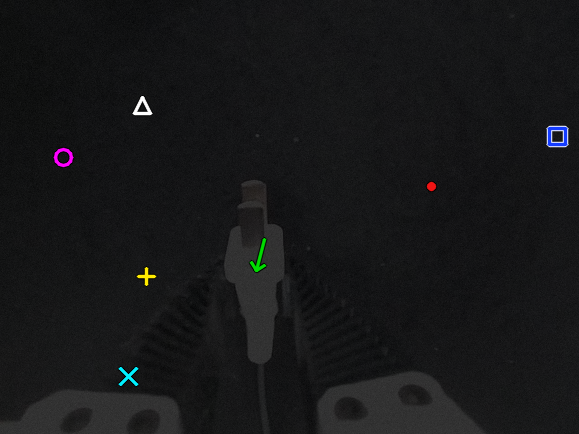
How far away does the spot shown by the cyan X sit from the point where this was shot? In camera coordinates, the spot shown by the cyan X has a depth of 82 mm.
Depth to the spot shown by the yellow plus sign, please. The spot shown by the yellow plus sign is at a depth of 125 mm.
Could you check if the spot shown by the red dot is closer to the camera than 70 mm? no
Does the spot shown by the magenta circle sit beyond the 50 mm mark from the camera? yes
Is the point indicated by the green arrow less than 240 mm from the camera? yes
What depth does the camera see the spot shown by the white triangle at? From the viewpoint of this photo, the spot shown by the white triangle is 111 mm away.
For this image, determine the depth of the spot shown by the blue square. Seen from the camera, the spot shown by the blue square lies at a depth of 127 mm.
